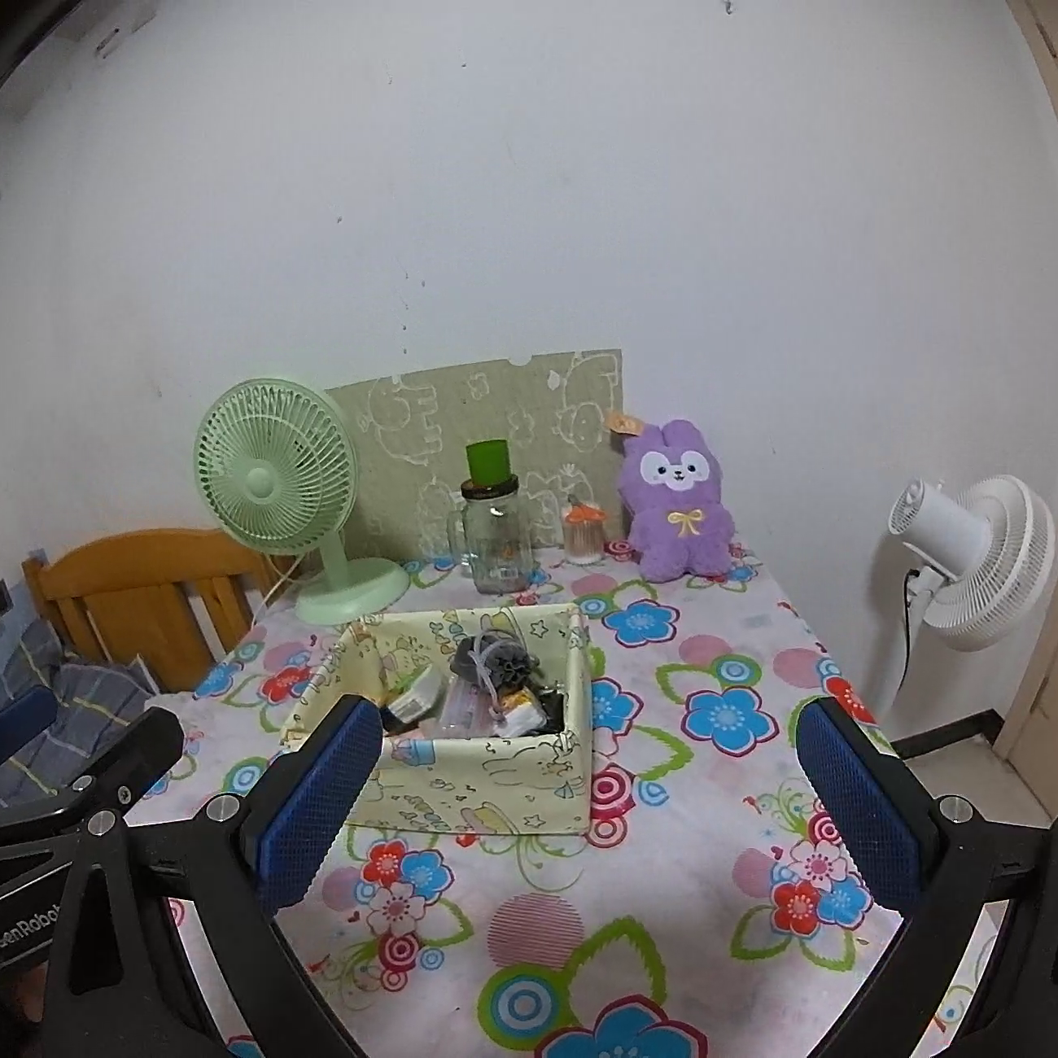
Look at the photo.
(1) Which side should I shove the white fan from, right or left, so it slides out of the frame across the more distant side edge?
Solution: Right.
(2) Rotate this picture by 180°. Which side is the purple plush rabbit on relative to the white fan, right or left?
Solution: Right.
